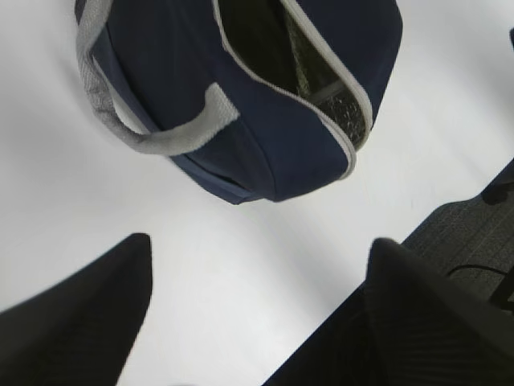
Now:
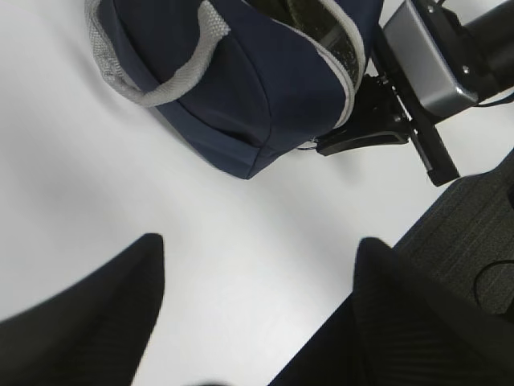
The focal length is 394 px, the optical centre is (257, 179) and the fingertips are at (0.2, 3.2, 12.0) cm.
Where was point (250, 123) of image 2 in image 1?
[252, 185]
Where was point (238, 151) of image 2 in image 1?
[232, 188]
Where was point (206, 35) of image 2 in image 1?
[213, 117]
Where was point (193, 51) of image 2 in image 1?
[196, 114]
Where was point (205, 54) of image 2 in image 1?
[210, 130]
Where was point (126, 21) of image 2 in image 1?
[122, 57]
